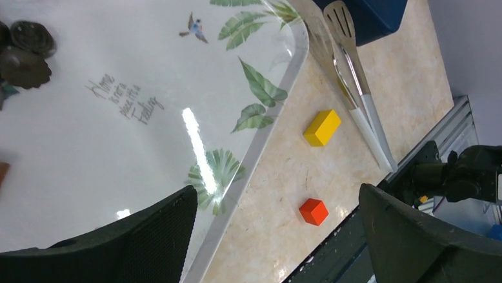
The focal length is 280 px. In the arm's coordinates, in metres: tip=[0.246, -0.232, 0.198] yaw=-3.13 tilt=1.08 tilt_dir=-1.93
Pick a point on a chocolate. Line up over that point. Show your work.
Chocolate: pixel (33, 40)
Going straight down, the gripper lands at: (186, 186)
Error right in the picture ≈ -0.127 m
Error up in the picture ≈ 0.111 m
Picture right, in the arm's axes = (cos(yaw), sin(yaw)) = (cos(-3.13), sin(-3.13)) = (-1.000, -0.012)
Picture up, in the arm's axes = (-sin(yaw), cos(yaw)) = (0.012, -1.000)
Move = error right × picture right + error up × picture up = -0.127 × (-1.000, -0.012) + 0.111 × (0.012, -1.000) = (0.128, -0.109) m
Goal = tip + move = (0.246, -0.232) + (0.128, -0.109) = (0.374, -0.341) m
Length of the move = √(0.128² + (-0.109)²) = 0.168 m
Lined up to begin with (within 0.02 m)? 0.168 ≥ 0.02, so no
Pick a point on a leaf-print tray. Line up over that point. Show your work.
Leaf-print tray: pixel (147, 121)
Going straight down, the gripper lands at: (186, 186)
Error right in the picture ≈ -0.042 m
Error up in the picture ≈ 0.062 m
Picture right, in the arm's axes = (cos(yaw), sin(yaw)) = (cos(-3.13), sin(-3.13)) = (-1.000, -0.012)
Picture up, in the arm's axes = (-sin(yaw), cos(yaw)) = (0.012, -1.000)
Move = error right × picture right + error up × picture up = -0.042 × (-1.000, -0.012) + 0.062 × (0.012, -1.000) = (0.043, -0.061) m
Goal = tip + move = (0.246, -0.232) + (0.043, -0.061) = (0.289, -0.293) m
Length of the move = √(0.043² + (-0.061)²) = 0.075 m
Lined up to begin with (within 0.02 m)? 0.075 ≥ 0.02, so no
